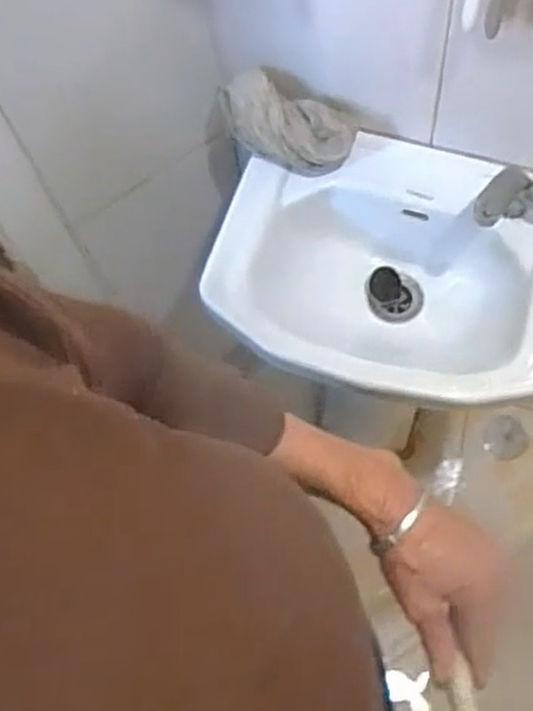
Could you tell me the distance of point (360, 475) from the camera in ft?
1.68

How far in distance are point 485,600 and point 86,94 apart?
2.048ft

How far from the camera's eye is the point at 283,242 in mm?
830

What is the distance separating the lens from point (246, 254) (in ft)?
2.67

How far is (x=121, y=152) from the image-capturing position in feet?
2.95

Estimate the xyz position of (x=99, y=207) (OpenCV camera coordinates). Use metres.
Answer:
(-0.189, -0.178, 0.934)

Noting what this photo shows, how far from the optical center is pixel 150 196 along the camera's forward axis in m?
0.94

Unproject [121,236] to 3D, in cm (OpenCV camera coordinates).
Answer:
(-16.8, -14.8, 96.1)

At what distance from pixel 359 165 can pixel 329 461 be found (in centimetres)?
43.4

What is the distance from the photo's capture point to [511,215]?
78.6 cm

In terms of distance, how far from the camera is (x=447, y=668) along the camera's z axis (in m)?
0.53

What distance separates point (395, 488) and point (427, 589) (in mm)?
65

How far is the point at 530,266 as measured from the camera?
76.9 cm

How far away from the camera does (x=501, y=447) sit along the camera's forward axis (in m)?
1.34

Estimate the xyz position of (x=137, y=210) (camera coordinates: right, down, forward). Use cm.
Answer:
(-14.9, -17.8, 95.1)
